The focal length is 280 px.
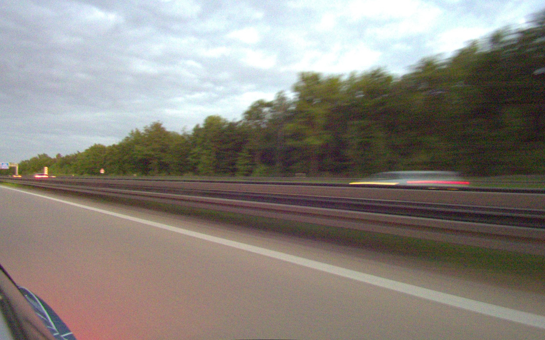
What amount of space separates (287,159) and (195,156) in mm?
28148

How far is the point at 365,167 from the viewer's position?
41284mm

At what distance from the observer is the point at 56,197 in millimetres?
18893

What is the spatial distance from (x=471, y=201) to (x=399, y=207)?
2412 mm

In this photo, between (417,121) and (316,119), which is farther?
(316,119)

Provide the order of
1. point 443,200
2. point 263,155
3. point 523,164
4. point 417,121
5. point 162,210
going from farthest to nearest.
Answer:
point 263,155 → point 417,121 → point 523,164 → point 162,210 → point 443,200

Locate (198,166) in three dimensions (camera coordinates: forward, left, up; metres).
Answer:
(71.07, 17.39, 0.62)

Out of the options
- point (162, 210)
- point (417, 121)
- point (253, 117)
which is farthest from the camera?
point (253, 117)

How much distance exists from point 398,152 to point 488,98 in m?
13.7

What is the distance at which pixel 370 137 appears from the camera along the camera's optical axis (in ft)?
133

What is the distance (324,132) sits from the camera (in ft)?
161

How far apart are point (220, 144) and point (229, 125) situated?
8893 mm

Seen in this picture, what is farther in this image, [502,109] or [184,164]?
[184,164]

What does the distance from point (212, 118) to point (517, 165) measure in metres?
57.2

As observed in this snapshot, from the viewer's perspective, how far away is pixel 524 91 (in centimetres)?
2891

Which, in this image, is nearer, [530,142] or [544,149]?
[544,149]

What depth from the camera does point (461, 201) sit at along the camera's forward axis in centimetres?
406

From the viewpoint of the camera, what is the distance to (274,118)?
56.1m

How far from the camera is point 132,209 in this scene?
11587 millimetres

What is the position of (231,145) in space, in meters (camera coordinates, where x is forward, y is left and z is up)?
(67.43, 8.80, 5.37)

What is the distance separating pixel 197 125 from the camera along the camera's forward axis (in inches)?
3091

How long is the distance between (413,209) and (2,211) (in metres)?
15.2

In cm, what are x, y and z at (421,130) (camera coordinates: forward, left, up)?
(3632, -1972, 480)
